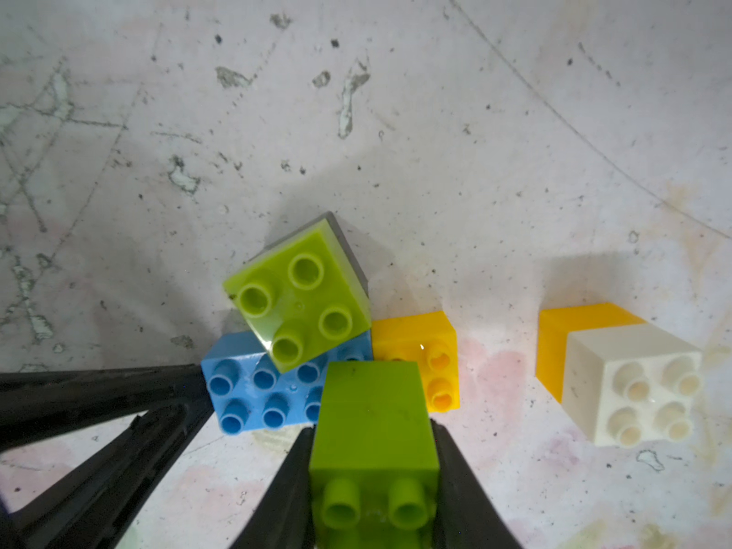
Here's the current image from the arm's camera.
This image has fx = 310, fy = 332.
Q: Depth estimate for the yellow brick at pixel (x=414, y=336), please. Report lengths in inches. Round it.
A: roughly 5 in
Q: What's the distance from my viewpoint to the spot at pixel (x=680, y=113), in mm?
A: roughly 114 mm
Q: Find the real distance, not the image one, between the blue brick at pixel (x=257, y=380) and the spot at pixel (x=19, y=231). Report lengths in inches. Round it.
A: roughly 4 in
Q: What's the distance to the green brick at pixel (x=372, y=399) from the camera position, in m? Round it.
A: roughly 0.10 m
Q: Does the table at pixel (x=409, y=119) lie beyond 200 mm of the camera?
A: nope
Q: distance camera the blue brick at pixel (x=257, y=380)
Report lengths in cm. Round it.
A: roughly 11 cm
